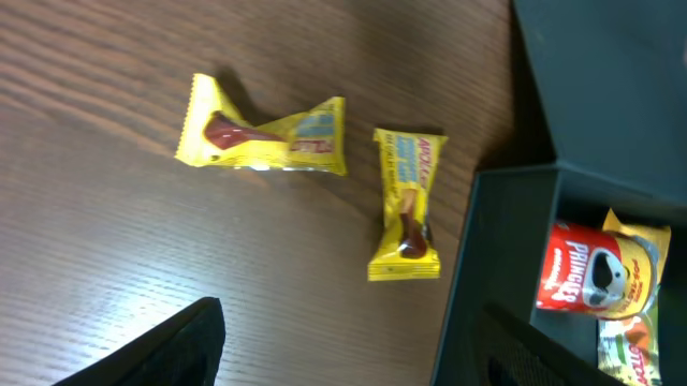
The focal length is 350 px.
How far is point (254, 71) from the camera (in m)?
0.241
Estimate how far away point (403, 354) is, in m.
0.267
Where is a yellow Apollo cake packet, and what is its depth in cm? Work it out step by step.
Location: (406, 256)
Opposite edges: (404, 278), (411, 133)
Apparent size = √((411 - 404)² + (278 - 133)²) = 145 px
True size ≈ 10.3 cm
Depth = focal length · true size / apparent size = 350 · 10.3 / 145 = 24.9 cm
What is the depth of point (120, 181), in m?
0.221
